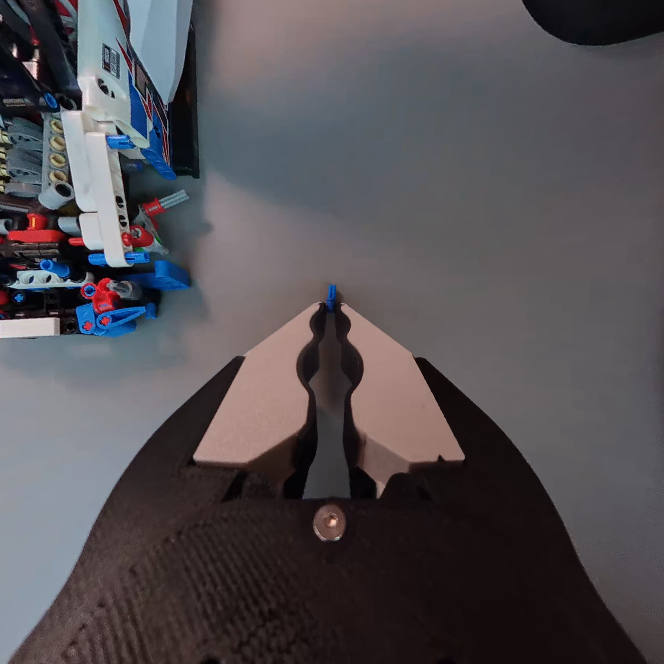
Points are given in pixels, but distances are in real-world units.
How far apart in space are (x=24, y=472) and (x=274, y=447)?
0.556 feet

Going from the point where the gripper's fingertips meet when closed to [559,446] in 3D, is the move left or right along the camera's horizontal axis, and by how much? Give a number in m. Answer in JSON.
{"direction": "right", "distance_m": 0.123}

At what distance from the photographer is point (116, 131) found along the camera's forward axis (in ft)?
0.41

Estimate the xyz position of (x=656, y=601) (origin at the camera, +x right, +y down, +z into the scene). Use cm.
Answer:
(16.7, 13.9, 14.4)

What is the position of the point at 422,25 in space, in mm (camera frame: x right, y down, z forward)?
(56, -189, 171)

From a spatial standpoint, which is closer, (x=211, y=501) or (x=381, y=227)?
(x=211, y=501)

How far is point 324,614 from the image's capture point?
0.04 m

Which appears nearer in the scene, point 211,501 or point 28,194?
point 211,501

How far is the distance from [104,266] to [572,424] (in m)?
0.26

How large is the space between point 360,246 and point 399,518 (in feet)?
0.45

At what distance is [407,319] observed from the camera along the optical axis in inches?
6.13

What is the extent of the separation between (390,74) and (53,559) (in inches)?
12.69

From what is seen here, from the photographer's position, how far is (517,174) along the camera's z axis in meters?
0.16

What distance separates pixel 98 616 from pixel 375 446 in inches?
2.12

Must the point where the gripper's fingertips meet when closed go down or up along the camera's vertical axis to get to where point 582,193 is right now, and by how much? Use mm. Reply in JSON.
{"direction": "up", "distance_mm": 67}

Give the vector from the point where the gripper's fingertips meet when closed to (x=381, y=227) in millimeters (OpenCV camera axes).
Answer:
(29, -46, 8)

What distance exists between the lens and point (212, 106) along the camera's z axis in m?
0.16

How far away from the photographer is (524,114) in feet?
0.55

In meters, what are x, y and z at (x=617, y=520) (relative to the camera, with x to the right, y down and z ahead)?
(0.151, 0.100, 0.147)

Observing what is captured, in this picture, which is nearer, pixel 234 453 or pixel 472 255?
pixel 234 453

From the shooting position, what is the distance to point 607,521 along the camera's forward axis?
0.483 ft

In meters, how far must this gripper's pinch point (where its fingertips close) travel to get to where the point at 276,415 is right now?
0.09

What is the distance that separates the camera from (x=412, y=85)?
0.17 metres

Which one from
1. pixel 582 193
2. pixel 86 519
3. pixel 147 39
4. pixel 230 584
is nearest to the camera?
pixel 230 584

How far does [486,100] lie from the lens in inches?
6.61

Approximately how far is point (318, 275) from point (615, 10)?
0.23 metres

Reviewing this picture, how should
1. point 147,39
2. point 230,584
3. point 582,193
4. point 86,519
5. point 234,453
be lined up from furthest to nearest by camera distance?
point 582,193 → point 86,519 → point 147,39 → point 234,453 → point 230,584
